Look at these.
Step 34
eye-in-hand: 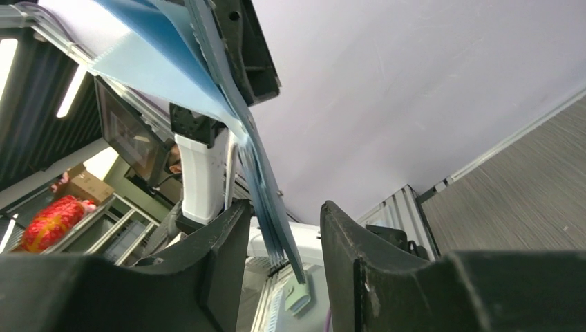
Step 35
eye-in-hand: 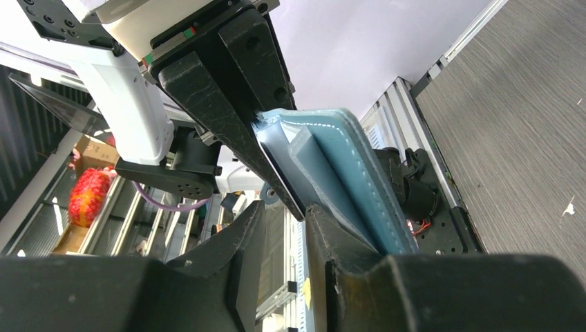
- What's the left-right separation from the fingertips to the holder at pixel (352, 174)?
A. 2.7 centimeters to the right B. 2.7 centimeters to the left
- A. 2.7 centimeters to the right
